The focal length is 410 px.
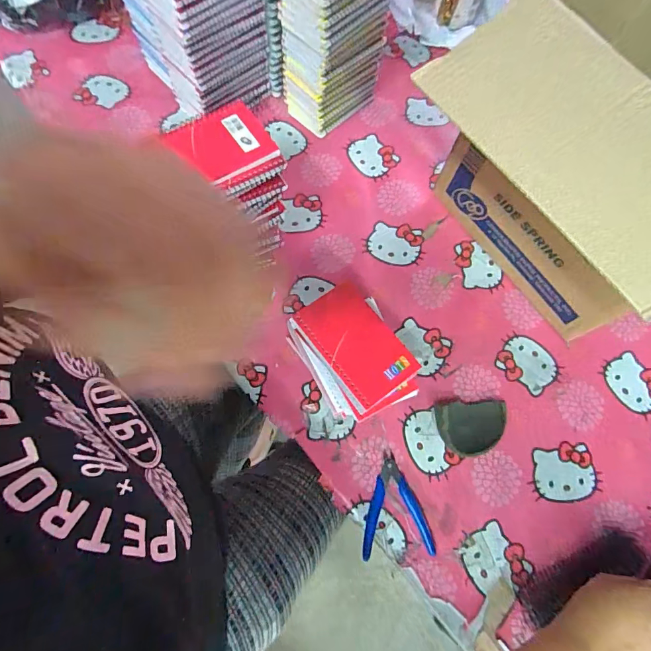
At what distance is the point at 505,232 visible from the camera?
57.6 centimetres

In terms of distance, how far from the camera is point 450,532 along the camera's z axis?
19.04 inches

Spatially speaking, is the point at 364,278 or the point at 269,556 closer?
the point at 269,556

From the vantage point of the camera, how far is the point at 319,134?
2.258 ft

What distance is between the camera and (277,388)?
1.733ft

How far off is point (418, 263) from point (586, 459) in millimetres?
343

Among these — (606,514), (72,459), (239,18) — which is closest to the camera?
(72,459)

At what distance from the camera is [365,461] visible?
50.5 cm

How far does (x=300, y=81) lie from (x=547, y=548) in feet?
2.379

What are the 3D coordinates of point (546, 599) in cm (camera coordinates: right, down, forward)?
(25.3, 31.6, 46.1)

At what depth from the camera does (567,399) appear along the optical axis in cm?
55.6

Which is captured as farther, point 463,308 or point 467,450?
point 463,308

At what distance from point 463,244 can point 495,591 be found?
46.1 cm

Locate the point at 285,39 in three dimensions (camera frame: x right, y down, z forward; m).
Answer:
(-0.059, -0.406, 0.598)

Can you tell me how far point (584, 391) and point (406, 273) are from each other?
29.0 centimetres

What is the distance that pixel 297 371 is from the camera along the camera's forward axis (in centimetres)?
54.3

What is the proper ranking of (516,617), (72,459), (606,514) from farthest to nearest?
(606,514)
(516,617)
(72,459)

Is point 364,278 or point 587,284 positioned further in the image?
point 364,278

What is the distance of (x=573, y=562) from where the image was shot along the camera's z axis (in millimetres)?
477

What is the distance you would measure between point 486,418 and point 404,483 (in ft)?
0.432

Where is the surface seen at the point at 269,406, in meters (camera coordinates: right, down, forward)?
(-0.073, 0.107, 0.520)

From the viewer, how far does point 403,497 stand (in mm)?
494

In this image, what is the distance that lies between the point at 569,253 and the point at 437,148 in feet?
0.985
